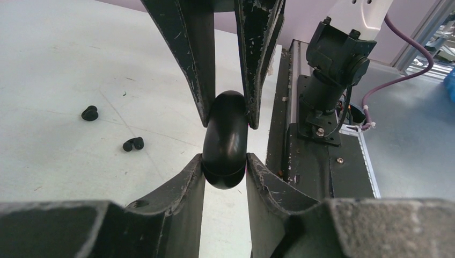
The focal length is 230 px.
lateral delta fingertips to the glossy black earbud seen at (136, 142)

Left: 120 millimeters.

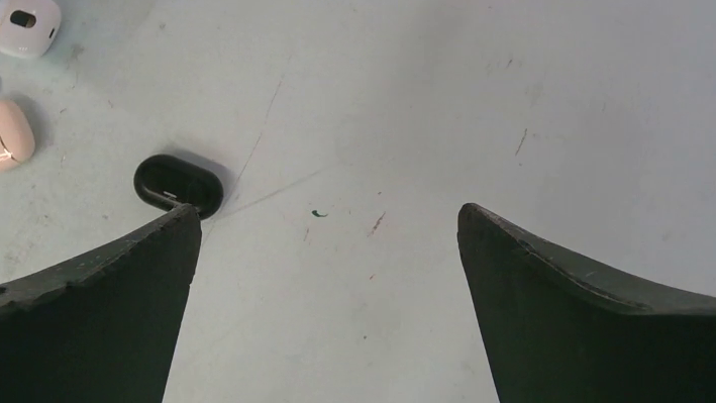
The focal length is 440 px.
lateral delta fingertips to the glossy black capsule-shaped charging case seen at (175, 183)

Left: 110 millimeters.

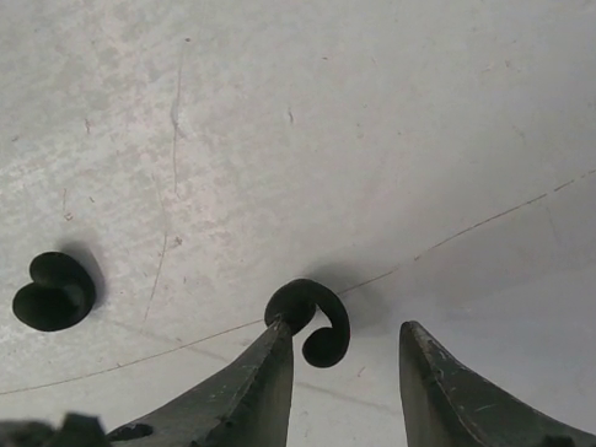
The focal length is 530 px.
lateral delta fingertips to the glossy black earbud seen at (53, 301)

Left: 94 millimeters.

